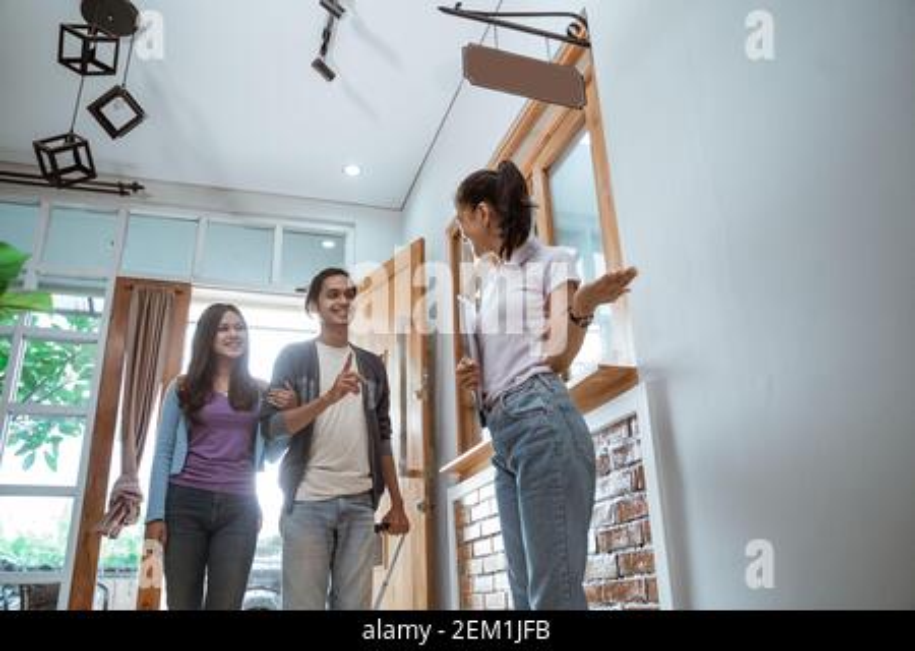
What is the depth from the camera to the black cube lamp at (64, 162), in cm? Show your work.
Edge pixels: (38, 166), (91, 153)
Real span across the view: about 26.8 cm
Span in the image = sqrt((91 - 38)^2 + (166 - 153)^2) = 55 px
Focal length: about 700 px
Depth = focal length * real span / span in the image = 700 * 26.8 / 55 = 341.1 cm
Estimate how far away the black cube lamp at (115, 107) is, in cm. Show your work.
Edge pixels: (102, 94), (131, 131)
Real span across the view: about 22.1 cm
Span in the image = sqrt((131 - 102)^2 + (131 - 94)^2) = 47 px
Depth = focal length * real span / span in the image = 700 * 22.1 / 47 = 329.1 cm
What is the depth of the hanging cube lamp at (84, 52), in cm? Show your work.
Edge pixels: (57, 49), (120, 49)
Real span across the view: about 26.4 cm
Span in the image = 120 - 57 = 63 px
Depth = focal length * real span / span in the image = 700 * 26.4 / 63 = 293.3 cm
